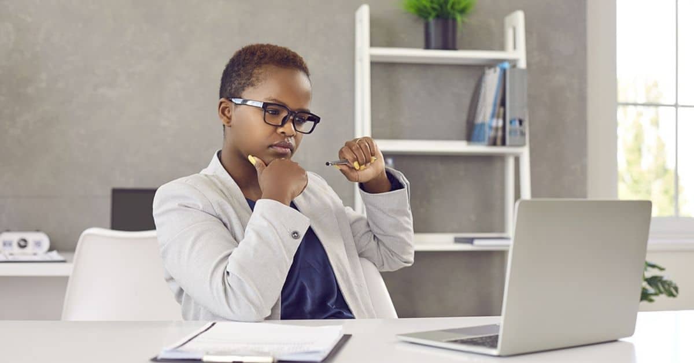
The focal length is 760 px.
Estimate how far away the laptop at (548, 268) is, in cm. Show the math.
Edges: (399, 335), (631, 335)
True size ≈ 29.2 cm
Apparent size = 631 − 399 = 232 px
Distance = focal length × true size / apparent size = 760 × 29.2 / 232 = 95.7 cm
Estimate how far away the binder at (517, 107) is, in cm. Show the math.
Edges: (516, 67), (516, 146)
True size ≈ 32.7 cm
Apparent size = 146 − 67 = 79 px
Distance = focal length × true size / apparent size = 760 × 32.7 / 79 = 314.6 cm
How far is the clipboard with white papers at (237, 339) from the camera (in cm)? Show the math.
Edges: (163, 349), (331, 353)
True size ≈ 20.4 cm
Apparent size = √((331 − 163)² + (353 − 349)²) = 168 px
Distance = focal length × true size / apparent size = 760 × 20.4 / 168 = 92.3 cm
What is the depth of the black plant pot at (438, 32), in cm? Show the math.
Edges: (424, 34), (457, 34)
True size ≈ 14.2 cm
Apparent size = 457 − 424 = 33 px
Distance = focal length × true size / apparent size = 760 × 14.2 / 33 = 327.0 cm
